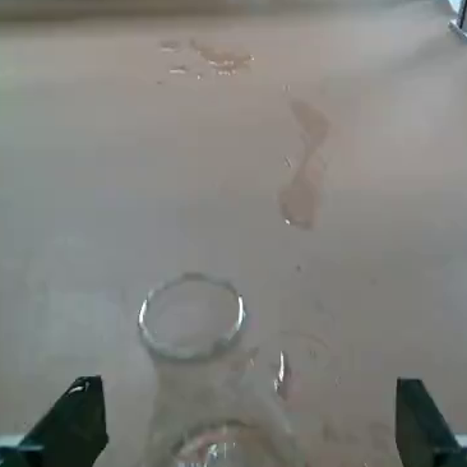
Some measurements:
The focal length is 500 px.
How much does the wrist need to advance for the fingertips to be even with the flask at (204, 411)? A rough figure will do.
12 cm
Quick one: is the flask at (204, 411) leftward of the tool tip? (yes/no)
yes
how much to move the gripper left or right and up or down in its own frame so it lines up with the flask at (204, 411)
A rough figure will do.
4 cm left, 8 cm down
